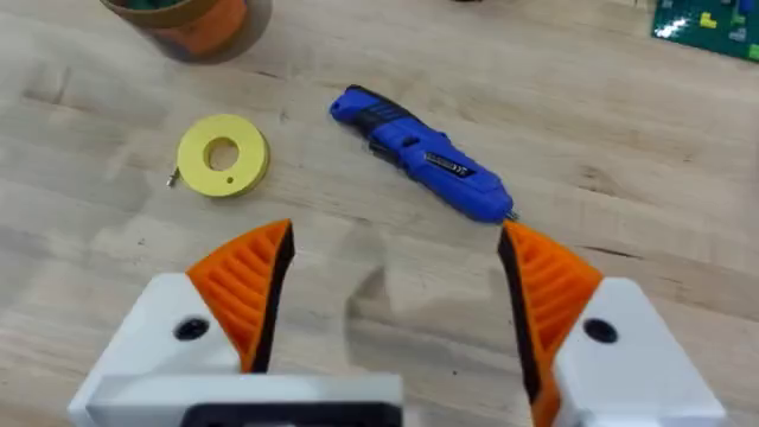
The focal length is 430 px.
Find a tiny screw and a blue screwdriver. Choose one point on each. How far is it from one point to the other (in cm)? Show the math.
Tiny screw: at (173, 178), depth ≈ 45.5 cm
Blue screwdriver: at (421, 155), depth ≈ 41.9 cm
Gap across the image ≈ 25.8 cm
Depth gap = 45.5 - 41.9 = 3.6 cm
Distance = √(gap across the image² + depth gap²) = √(25.8² + 3.6²) = 26.0 cm
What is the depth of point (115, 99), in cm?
47.3
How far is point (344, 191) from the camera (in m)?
0.453
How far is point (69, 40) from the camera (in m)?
0.488
